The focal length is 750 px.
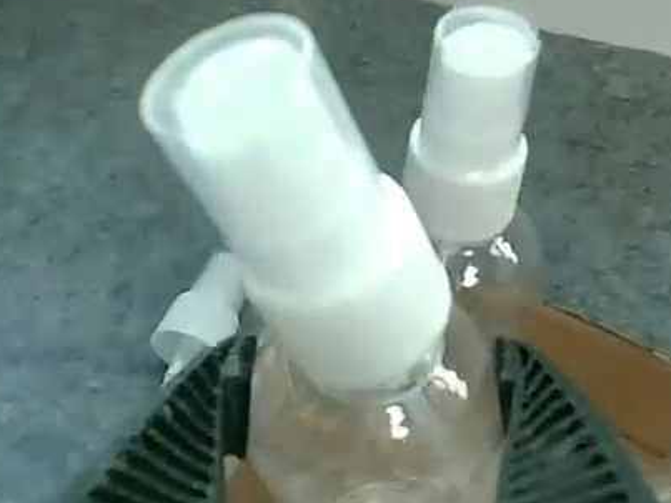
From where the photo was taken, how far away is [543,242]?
0.875 feet

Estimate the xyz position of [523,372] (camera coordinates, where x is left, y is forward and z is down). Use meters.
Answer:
(-0.029, 0.116, 0.019)

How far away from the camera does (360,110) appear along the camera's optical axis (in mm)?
313

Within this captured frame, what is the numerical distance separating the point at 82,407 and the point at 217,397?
14.5 centimetres

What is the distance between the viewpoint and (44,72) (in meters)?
0.336

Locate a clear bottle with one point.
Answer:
(343,445)

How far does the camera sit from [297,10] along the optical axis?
0.358 metres

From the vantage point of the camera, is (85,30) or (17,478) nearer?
(17,478)

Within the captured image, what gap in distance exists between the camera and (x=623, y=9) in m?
0.319

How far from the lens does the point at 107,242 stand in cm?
27.7

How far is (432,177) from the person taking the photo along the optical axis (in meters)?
0.135

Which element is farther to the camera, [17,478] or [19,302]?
[19,302]

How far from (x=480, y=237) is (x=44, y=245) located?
0.615ft

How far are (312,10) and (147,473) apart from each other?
11.81 inches

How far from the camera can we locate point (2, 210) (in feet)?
0.945

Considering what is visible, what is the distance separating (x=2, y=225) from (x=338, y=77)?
0.145m

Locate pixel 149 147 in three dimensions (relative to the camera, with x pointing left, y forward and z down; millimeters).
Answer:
(74, 305, -42)

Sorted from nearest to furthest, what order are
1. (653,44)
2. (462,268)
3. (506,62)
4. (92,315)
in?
(506,62), (462,268), (92,315), (653,44)
